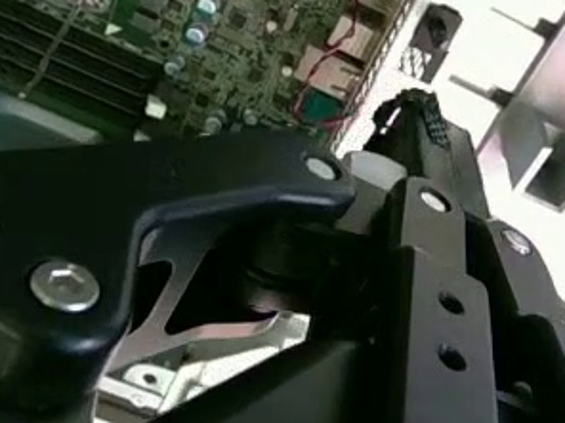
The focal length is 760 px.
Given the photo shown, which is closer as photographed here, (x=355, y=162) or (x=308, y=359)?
(x=308, y=359)

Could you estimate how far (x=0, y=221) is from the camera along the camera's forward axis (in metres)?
0.083

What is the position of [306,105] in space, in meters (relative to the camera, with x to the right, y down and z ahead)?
(0.012, -0.050, 0.355)

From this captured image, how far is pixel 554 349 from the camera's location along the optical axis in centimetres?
9.5

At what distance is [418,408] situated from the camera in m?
0.075

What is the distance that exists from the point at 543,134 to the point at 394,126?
7.87 inches

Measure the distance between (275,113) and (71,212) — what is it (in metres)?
0.279

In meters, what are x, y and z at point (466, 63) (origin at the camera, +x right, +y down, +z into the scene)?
(0.089, -0.071, 0.357)

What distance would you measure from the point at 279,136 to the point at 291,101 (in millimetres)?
240

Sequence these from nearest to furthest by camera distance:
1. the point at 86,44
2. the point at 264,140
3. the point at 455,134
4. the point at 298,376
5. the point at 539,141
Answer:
the point at 298,376, the point at 264,140, the point at 455,134, the point at 539,141, the point at 86,44

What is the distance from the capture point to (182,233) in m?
0.098

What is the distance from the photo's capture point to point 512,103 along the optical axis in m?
0.360

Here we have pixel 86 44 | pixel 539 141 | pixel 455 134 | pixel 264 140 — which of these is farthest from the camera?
pixel 86 44

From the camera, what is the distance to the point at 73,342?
0.242 ft

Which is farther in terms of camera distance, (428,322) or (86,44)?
(86,44)

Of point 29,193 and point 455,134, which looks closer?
point 29,193

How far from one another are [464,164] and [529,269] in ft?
0.112

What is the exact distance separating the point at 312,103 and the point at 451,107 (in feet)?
0.239

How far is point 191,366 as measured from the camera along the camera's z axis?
0.253 meters

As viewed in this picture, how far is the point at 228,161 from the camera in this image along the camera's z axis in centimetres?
10.9

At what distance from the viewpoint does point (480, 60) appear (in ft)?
1.165

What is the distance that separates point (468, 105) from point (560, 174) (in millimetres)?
56

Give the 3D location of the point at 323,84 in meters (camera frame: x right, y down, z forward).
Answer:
(0.018, -0.054, 0.319)
